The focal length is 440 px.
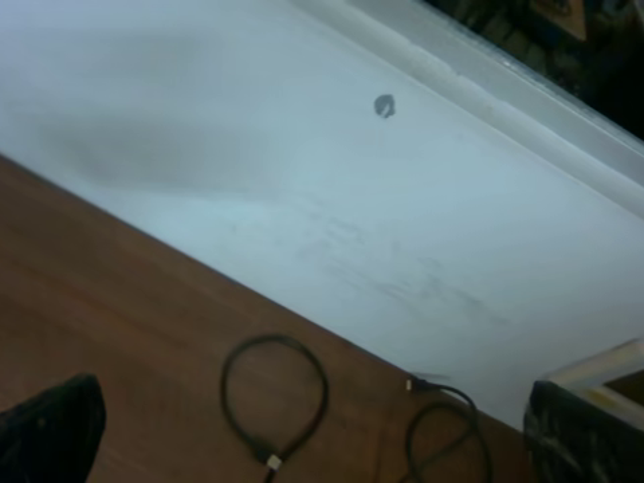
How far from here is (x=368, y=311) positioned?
1.794 ft

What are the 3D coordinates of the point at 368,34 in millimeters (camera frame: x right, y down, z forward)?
(33, -148, 311)

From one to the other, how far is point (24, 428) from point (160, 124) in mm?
408

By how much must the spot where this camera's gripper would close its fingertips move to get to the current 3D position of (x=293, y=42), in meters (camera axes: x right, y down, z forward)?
(-0.021, -0.187, 0.236)

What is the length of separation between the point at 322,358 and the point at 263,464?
0.150m

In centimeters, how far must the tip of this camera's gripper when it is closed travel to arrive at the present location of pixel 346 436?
48.7

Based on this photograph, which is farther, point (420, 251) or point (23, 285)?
point (23, 285)

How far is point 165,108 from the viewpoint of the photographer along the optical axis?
415 millimetres

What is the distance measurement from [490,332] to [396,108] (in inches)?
11.70

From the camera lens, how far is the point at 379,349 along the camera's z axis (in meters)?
0.603

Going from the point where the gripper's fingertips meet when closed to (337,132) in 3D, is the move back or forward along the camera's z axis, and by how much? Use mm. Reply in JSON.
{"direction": "forward", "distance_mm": 280}

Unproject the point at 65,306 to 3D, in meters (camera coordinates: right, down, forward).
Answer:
(-0.290, 0.074, 0.485)

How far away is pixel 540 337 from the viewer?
0.482 meters

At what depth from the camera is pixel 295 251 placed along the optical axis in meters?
0.509

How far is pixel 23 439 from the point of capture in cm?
6.9

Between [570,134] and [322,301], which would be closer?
[570,134]

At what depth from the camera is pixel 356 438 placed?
539 mm

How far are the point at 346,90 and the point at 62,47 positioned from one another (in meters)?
0.278

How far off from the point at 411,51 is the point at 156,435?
438 mm

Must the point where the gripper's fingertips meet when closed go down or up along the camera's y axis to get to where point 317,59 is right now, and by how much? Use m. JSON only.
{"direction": "up", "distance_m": 0.175}

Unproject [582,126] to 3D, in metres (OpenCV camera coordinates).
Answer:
(0.203, -0.089, 0.337)

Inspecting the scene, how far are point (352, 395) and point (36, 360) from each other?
365 mm

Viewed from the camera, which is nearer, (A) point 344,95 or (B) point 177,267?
(A) point 344,95

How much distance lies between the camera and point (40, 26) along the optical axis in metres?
0.394

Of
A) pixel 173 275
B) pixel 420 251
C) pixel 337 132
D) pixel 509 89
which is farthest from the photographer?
pixel 173 275

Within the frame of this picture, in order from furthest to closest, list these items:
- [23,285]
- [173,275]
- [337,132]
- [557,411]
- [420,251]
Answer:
1. [173,275]
2. [23,285]
3. [420,251]
4. [337,132]
5. [557,411]

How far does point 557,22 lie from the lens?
1.089 metres
